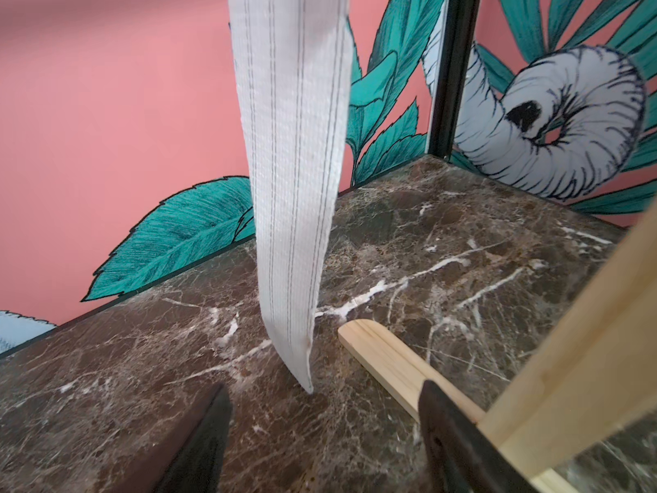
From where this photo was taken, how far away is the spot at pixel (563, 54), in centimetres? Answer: 33.0
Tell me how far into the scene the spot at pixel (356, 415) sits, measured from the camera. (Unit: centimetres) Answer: 18.6
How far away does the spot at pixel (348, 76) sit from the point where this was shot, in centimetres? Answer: 8.8
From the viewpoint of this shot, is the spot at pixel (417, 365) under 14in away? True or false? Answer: true
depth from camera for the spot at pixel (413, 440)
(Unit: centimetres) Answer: 17.3
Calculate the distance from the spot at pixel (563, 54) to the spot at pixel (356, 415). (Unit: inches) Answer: 17.2
